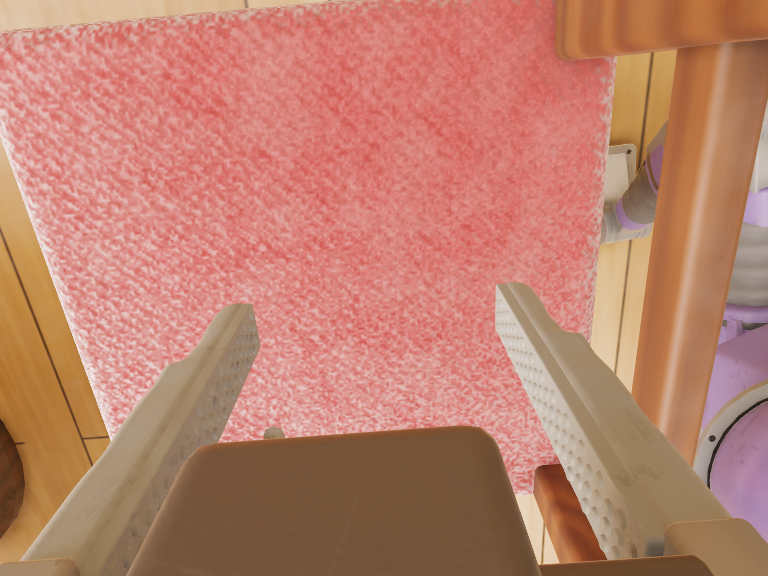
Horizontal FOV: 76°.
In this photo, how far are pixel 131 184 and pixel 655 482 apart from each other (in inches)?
15.23

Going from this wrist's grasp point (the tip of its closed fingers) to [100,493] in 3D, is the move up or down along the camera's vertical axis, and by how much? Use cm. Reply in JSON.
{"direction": "down", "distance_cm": 2.7}

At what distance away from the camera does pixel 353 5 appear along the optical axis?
335mm

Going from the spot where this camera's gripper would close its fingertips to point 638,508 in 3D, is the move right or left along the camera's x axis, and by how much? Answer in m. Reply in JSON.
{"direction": "right", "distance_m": 0.043}

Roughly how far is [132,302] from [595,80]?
1.289ft

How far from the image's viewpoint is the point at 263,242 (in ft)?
1.273

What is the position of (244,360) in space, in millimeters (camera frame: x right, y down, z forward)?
(-42, 22, 150)

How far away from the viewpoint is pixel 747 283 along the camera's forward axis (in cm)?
51.9

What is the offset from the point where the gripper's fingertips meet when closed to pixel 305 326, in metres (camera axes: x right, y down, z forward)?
(-0.063, 0.023, 0.248)

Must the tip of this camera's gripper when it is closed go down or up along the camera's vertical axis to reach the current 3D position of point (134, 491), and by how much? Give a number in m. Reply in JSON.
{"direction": "down", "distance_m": 0.027}

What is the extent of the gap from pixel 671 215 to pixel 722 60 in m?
0.068

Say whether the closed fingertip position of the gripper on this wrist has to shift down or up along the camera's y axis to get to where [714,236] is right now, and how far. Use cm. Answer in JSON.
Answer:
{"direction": "up", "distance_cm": 3.2}

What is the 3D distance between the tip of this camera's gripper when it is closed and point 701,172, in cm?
15.5

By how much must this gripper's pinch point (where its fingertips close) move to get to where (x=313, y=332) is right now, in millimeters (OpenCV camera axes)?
(-57, 28, 251)

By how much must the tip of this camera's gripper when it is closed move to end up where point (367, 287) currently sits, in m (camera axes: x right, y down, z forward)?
(-0.011, -0.010, 0.235)

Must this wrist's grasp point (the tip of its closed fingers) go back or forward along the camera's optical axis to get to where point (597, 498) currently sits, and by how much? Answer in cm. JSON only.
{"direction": "back", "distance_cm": 8.0}

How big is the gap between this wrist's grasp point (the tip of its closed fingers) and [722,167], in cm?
16.1

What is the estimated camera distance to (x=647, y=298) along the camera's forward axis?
260 mm

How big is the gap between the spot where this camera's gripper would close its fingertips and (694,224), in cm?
15.3

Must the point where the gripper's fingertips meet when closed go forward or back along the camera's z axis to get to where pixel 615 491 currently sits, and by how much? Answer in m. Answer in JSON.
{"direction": "back", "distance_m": 0.087}
